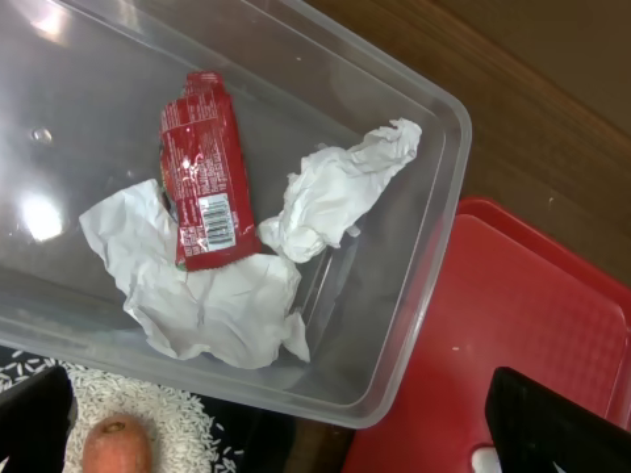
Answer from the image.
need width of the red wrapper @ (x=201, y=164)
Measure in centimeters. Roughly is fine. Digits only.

5

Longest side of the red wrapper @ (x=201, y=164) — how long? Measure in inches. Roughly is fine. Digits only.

4

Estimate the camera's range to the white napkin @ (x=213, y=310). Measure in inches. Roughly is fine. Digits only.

10

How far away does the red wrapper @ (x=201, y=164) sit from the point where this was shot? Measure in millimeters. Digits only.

249

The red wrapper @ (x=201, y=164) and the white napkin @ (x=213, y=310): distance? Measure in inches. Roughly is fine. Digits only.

3

